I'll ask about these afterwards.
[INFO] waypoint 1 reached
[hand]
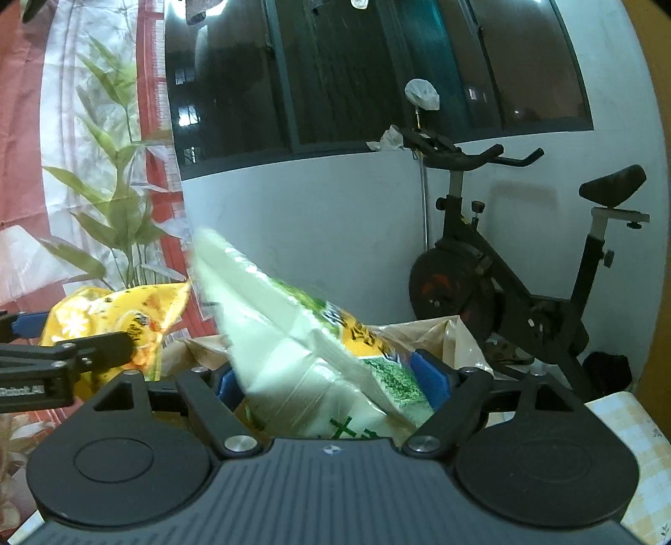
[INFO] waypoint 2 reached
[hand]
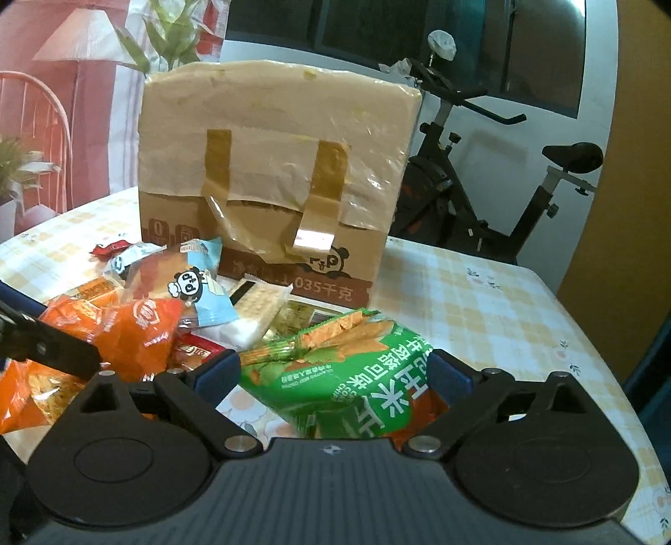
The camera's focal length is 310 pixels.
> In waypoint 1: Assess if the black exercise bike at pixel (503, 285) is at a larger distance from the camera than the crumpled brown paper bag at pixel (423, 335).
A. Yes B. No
A
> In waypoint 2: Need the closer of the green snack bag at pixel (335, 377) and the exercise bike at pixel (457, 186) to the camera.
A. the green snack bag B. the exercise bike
A
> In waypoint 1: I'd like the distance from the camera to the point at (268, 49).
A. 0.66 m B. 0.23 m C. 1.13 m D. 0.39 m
C
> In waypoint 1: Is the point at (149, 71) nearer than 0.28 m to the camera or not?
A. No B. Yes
A
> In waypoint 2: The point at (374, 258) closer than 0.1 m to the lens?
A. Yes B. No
B
